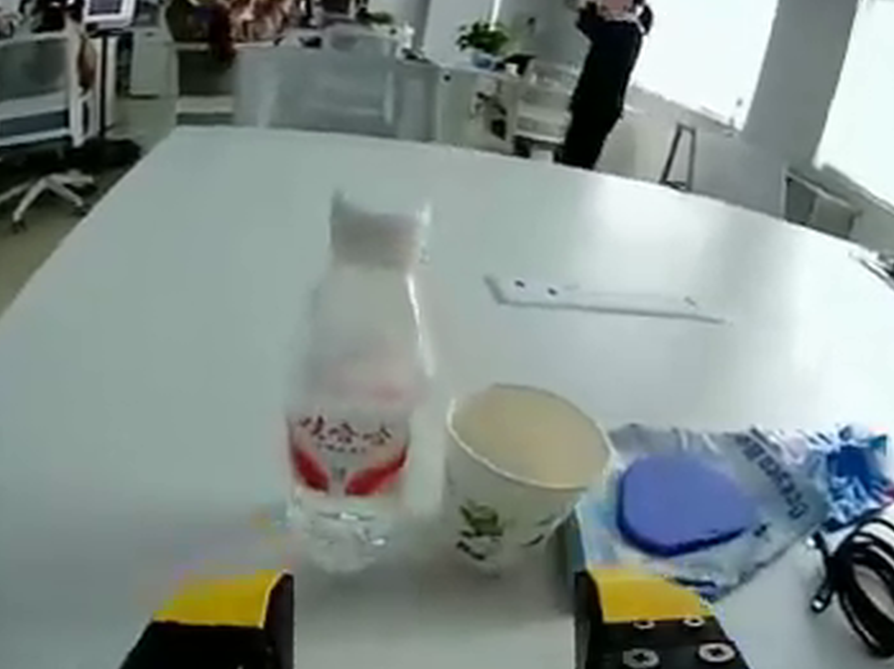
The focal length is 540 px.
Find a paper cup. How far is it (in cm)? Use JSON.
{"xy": [524, 448], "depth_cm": 25.8}
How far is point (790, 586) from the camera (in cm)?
26.3
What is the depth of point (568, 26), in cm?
471.0
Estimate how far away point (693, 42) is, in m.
3.173
